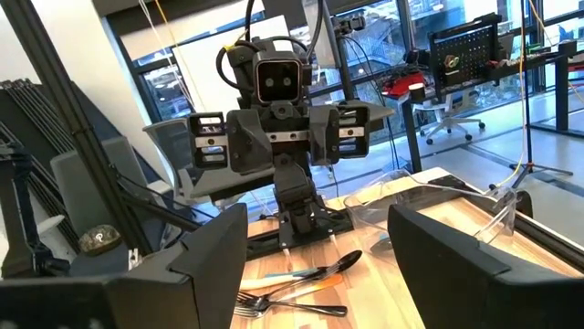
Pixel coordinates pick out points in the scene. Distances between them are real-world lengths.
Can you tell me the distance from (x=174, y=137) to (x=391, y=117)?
2299 mm

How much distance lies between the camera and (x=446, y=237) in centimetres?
7.8

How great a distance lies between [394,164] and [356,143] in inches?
111.60

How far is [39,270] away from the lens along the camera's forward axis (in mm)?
632

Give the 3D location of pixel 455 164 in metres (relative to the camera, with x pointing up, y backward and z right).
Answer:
(-0.008, -2.760, 1.481)

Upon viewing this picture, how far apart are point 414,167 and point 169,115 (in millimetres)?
2744

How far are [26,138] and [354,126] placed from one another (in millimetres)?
2937

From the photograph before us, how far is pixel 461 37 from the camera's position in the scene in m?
2.00

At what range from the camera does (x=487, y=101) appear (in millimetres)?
3573

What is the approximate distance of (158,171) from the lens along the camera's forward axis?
10.642 feet

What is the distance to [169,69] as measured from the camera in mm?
3324

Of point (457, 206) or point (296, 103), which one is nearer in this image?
point (296, 103)

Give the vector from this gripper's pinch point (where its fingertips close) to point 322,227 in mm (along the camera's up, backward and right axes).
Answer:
(-125, -567, 46)

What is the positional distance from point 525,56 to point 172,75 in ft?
10.80

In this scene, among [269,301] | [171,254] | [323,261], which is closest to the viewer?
[171,254]

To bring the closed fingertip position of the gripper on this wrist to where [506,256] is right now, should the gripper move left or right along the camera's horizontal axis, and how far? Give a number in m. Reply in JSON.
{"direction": "right", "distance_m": 0.038}

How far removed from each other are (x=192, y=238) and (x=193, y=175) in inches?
91.96

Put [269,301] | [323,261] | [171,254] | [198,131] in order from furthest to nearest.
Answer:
[323,261]
[269,301]
[198,131]
[171,254]

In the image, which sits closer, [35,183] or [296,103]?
[296,103]

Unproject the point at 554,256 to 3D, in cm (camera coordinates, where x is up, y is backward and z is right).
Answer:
(-13.9, -44.3, 38.8)

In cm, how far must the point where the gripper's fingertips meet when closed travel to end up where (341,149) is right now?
21.6

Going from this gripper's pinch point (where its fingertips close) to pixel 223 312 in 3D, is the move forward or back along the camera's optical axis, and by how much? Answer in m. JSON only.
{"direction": "back", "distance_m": 0.029}

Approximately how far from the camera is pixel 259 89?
31.4 centimetres

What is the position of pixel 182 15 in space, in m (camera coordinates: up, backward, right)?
(1.537, -3.055, -1.202)

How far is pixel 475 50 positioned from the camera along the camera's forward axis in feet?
6.69

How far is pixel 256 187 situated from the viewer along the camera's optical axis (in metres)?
1.08

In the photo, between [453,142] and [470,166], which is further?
[453,142]
